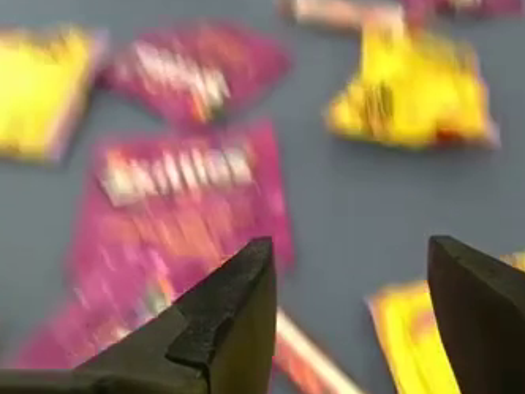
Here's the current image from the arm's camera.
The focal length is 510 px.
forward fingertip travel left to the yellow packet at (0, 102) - 13.8cm
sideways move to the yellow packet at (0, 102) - left by 15.0cm
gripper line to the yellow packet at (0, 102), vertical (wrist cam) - up by 0.8cm
